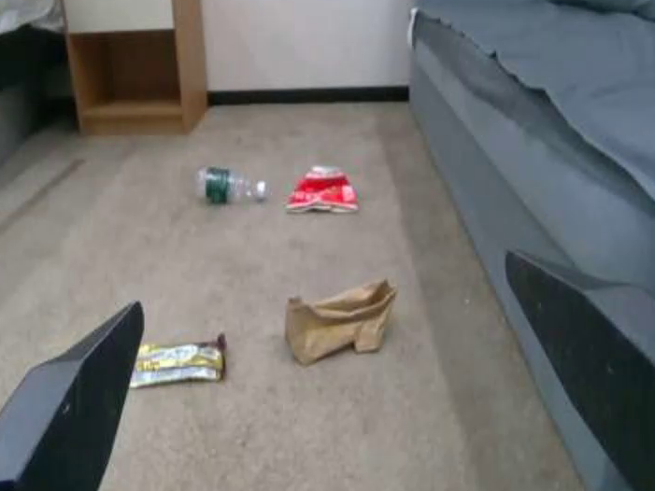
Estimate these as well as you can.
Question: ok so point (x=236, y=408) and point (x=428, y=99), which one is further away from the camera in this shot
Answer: point (x=428, y=99)

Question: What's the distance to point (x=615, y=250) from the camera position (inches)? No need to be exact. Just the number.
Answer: 17

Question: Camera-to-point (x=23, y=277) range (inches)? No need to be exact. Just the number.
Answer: 34

